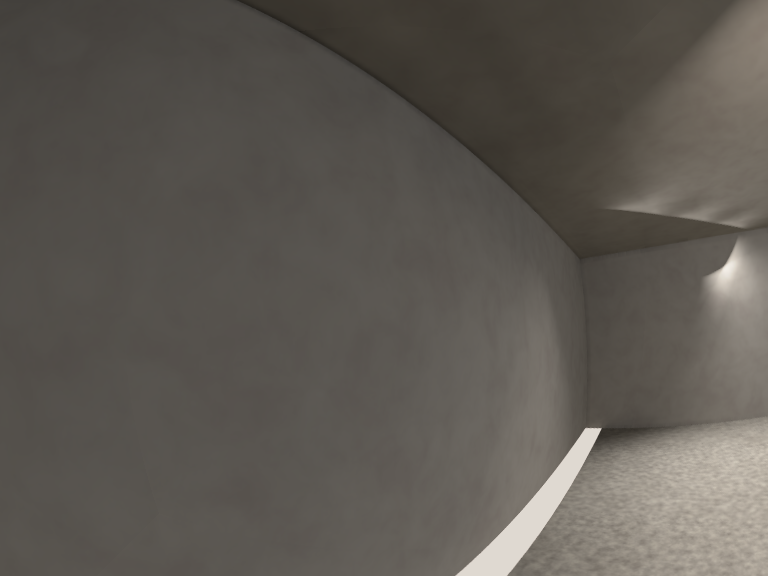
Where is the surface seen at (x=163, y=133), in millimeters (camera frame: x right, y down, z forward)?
(-633, -443, 739)

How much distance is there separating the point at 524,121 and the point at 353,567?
2.481 m

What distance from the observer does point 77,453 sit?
0.481 metres

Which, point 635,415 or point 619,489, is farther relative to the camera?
point 635,415

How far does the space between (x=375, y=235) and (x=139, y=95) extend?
101.1 centimetres

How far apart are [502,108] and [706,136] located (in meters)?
1.665

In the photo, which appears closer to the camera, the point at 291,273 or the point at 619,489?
the point at 291,273

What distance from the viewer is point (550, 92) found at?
4.806ft

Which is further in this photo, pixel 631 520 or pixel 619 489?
pixel 619 489

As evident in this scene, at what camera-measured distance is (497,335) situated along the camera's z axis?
205.5 centimetres

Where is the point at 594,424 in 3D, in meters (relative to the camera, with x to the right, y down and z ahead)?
(3.383, 2.194, 4.305)

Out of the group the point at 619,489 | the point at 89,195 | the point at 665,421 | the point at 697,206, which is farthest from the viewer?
the point at 665,421

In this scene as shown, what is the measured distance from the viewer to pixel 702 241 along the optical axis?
339.0 cm

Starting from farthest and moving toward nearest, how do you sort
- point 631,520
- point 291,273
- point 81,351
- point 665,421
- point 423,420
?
point 665,421 > point 631,520 > point 423,420 > point 291,273 > point 81,351

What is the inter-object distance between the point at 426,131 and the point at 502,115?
0.488 meters

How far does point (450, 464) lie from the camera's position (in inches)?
60.18

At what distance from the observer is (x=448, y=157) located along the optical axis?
1.893 meters

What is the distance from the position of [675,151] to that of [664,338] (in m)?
3.372

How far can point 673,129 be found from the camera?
148.1 centimetres

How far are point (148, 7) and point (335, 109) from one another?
0.887 m

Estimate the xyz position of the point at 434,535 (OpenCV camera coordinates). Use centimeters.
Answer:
(26.0, 127.4, 137.4)

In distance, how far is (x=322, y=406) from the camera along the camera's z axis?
3.420 feet

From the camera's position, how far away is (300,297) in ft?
3.417
